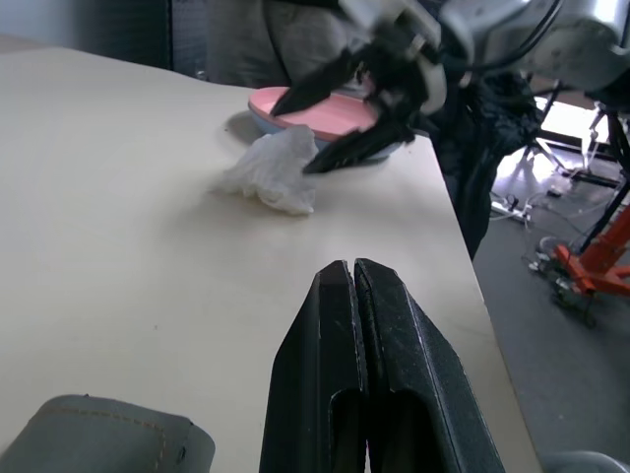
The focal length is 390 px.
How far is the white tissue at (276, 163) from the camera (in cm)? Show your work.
Actual size: about 5.9 cm
Endpoints: (264, 201), (287, 129)
Size in pixels = sqrt((287 - 264)^2 + (201 - 129)^2) = 76 px
Distance from the camera = focal length * actual size / size in pixels = 390 * 5.9 / 76 = 30.3 cm
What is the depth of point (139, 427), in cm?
13.3
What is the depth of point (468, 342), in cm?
23.1
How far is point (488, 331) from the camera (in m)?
0.241
